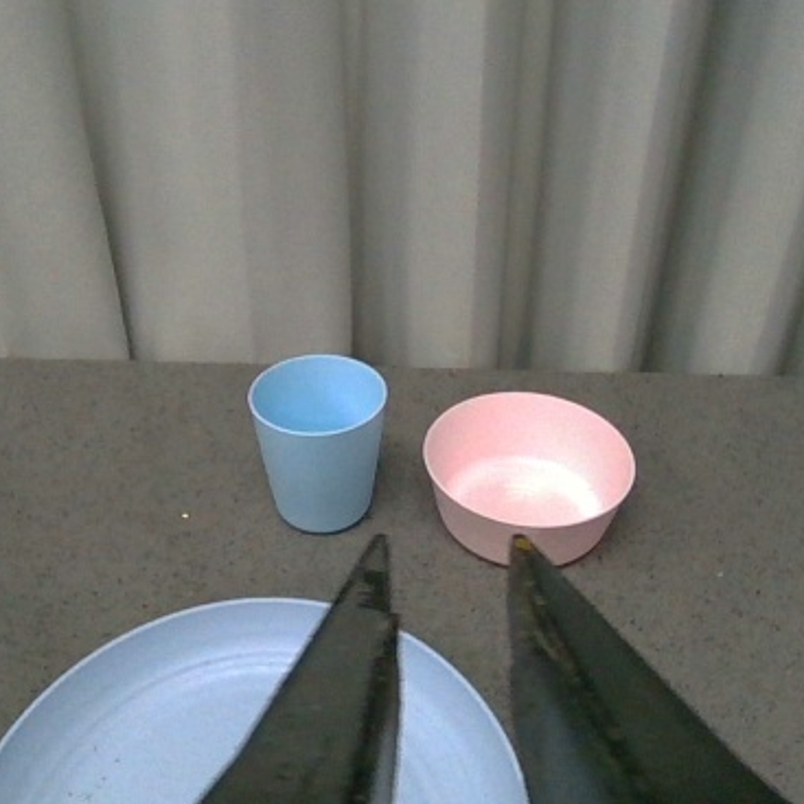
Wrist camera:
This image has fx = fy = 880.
is the gripper right of the cup
Return a boolean.
True
is the gripper right of the plate at pixel (130,734)
Return a boolean.
True
Along the line the hand is pointing, how far ahead of the fingertips does the cup lie? Give it in millimeters. Just the number.
368
How far must I push the gripper forward so the fingertips line up with the plate at pixel (130,734)? Give it in millimeters. Just the number.
175
